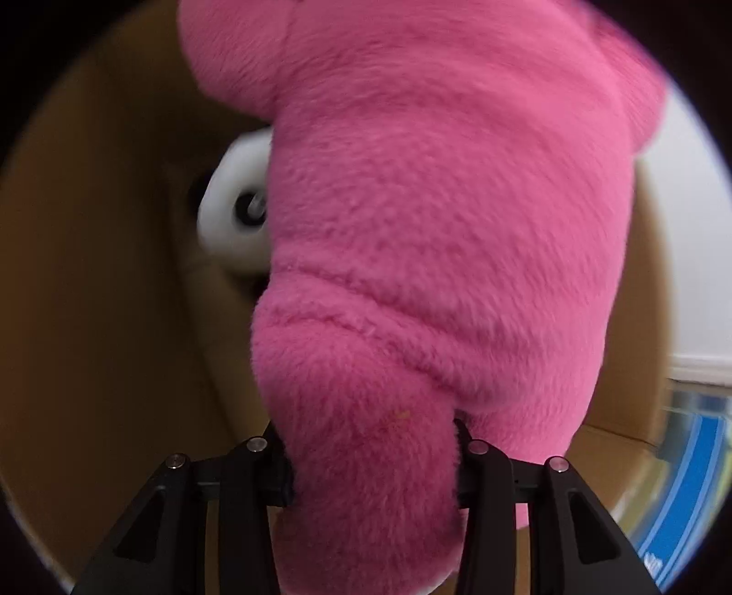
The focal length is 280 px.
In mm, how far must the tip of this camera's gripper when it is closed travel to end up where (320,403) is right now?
62

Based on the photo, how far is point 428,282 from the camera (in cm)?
7.4

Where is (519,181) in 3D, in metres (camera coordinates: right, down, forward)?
(0.043, -0.037, 0.064)

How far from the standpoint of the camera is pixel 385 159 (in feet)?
0.224

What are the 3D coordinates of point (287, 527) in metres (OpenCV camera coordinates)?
(-0.026, 0.070, 0.070)

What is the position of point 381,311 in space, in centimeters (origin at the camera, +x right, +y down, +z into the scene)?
(0.4, -0.1, 7.6)

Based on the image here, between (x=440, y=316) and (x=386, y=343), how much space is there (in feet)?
0.055

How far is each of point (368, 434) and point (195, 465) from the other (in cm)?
6.1

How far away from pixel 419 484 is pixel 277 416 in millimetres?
45

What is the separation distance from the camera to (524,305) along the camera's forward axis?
0.073 m

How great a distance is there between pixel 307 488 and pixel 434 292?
67 millimetres

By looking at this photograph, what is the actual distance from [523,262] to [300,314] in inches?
2.58

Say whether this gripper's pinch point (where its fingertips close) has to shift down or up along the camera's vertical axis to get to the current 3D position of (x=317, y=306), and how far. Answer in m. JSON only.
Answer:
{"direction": "up", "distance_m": 0.039}

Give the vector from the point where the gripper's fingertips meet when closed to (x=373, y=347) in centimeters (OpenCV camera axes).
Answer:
(0.1, -2.8, -5.5)

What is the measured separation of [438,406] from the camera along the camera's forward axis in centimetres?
7.6

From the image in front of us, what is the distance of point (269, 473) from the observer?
73 mm

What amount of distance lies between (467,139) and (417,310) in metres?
0.051

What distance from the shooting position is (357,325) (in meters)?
0.075

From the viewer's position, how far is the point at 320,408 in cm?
7.0

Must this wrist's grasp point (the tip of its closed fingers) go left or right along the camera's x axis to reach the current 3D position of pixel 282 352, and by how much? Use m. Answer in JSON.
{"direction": "left", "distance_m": 0.025}

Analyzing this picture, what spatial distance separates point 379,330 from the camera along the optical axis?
0.245 feet

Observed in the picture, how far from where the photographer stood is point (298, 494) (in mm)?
72
